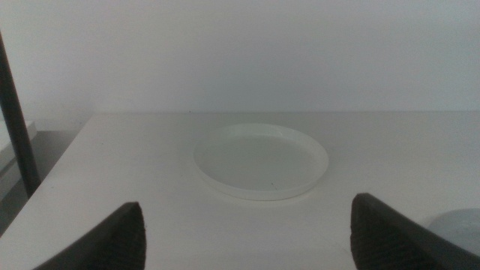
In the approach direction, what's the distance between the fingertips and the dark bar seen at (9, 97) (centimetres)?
27.2 cm

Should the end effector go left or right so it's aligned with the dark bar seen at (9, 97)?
left

